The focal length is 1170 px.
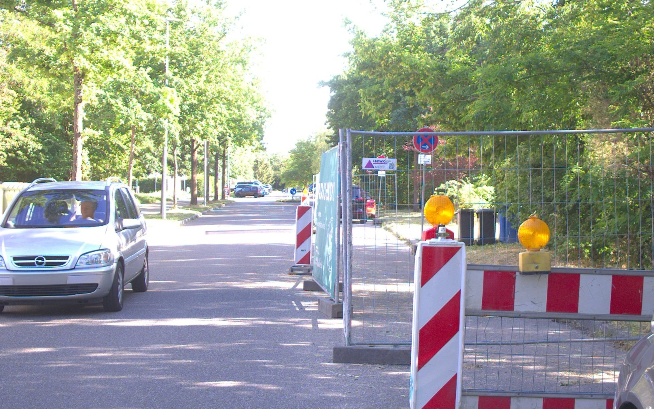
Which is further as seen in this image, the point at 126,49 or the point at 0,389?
the point at 126,49

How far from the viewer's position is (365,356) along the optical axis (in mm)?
9958

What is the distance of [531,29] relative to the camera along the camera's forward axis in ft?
60.4

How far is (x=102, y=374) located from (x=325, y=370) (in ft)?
6.02

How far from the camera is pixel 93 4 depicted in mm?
33921

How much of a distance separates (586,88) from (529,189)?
9.12 meters

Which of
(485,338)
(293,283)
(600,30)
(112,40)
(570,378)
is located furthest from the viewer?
(112,40)

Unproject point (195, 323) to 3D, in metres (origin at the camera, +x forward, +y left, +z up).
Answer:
(12.94, 1.43, -1.36)

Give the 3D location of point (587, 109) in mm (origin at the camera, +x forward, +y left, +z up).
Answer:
(18453, -4153, 1425)

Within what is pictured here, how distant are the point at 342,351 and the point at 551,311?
3.23 m

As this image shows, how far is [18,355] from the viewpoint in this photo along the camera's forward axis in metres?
10.7

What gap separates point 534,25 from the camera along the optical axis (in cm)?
1865

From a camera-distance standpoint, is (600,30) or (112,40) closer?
(600,30)

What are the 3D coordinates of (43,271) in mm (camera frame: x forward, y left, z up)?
(13987, 3376, -845)

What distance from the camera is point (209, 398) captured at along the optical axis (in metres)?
8.37

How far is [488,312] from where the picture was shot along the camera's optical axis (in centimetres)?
701

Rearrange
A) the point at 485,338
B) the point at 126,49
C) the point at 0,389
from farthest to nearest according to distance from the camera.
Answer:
the point at 126,49
the point at 485,338
the point at 0,389

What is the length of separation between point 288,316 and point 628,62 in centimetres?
535

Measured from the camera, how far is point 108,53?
3358 cm

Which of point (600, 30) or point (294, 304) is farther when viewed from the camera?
point (600, 30)

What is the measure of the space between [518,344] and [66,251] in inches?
222

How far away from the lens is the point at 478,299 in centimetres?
702

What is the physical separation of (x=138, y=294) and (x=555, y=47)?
738cm
